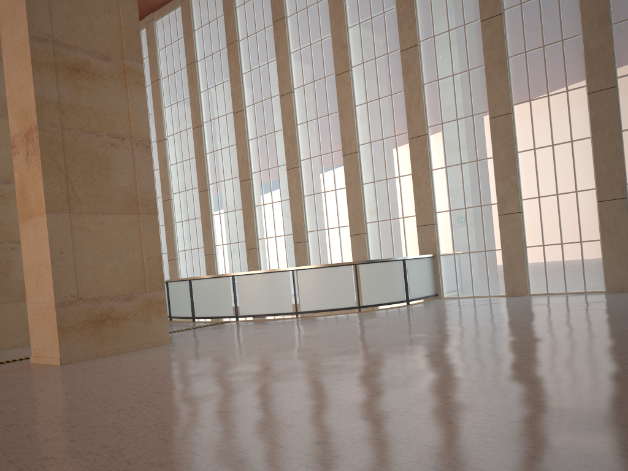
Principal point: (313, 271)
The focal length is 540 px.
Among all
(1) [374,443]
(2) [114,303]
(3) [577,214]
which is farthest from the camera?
(3) [577,214]

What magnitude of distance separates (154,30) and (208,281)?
745 inches

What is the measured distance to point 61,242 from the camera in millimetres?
12708

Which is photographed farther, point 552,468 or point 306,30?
point 306,30

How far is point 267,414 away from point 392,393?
5.34ft

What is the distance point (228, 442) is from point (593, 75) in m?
17.3

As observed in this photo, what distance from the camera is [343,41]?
23311 millimetres

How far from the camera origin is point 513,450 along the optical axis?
179 inches

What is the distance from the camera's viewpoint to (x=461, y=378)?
7.36 meters

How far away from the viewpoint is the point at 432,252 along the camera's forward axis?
69.9 ft

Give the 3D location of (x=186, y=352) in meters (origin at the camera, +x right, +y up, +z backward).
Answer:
(-2.99, -1.90, -12.68)

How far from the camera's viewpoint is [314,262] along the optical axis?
25.3 m

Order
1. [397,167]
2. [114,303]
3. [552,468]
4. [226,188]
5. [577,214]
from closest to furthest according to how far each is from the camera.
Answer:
[552,468] → [114,303] → [577,214] → [397,167] → [226,188]

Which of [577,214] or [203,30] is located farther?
[203,30]

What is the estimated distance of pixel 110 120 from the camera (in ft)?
45.7

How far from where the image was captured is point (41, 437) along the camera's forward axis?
638 centimetres

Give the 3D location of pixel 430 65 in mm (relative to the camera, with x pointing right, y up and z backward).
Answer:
(4502, 7947, -21024)

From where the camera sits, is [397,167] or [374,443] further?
[397,167]

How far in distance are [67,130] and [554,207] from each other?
1518cm

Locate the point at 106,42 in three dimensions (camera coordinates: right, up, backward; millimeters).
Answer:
(-5360, 5914, -14011)

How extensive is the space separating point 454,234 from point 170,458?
56.9 ft

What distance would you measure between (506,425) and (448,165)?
55.4 ft

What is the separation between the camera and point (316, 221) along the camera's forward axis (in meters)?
25.1
